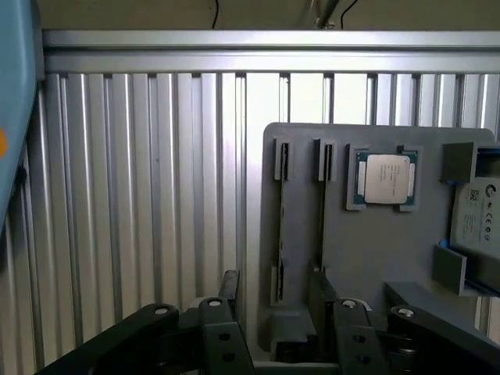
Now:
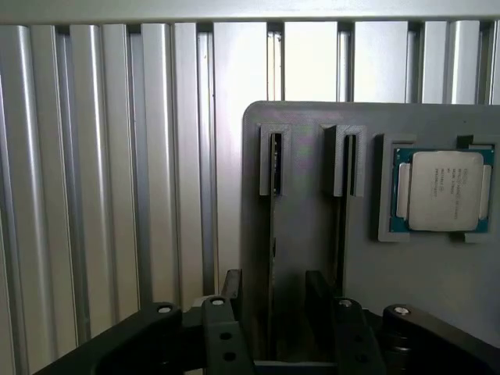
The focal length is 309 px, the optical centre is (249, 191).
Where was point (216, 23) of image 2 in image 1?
[247, 73]
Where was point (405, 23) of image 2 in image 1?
[365, 74]
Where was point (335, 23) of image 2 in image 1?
[322, 74]
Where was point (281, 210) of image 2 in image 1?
[287, 190]
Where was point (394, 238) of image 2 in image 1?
[356, 208]
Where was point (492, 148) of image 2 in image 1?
[416, 153]
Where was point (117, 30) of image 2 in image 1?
[185, 77]
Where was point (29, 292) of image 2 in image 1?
[124, 243]
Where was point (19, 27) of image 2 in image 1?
[125, 75]
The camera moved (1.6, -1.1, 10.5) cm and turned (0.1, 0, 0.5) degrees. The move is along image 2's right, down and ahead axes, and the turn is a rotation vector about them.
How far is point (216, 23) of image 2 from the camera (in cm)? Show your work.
Match in image 1: (247, 73)
Lens distortion: small
Corrected for the turn = (247, 73) rotated by (-0.1, 0, -0.5) degrees = (246, 74)
Disparity in y = 74 - 23 = 51 px
Pixels from centre = 74 - 191 = -117 px
Depth = (focal length * move down - pixels from centre * move ahead) / disparity = (309 * (-1.1) - (-117) * 10.5) / 51 = (-339.9 - (-1228.5)) / 51 = 888.6 / 51 = 17.4 cm
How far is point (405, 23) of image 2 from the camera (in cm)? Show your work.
Match in image 1: (365, 74)
Lens distortion: small
Corrected for the turn = (365, 74) rotated by (-0.1, 0, -0.5) degrees = (364, 74)
Disparity in y = 74 - 23 = 51 px
Pixels from centre = 74 - 191 = -117 px
Depth = (focal length * move down - pixels from centre * move ahead) / disparity = (309 * (-1.1) - (-117) * 10.5) / 51 = (-339.9 - (-1228.5)) / 51 = 888.6 / 51 = 17.4 cm
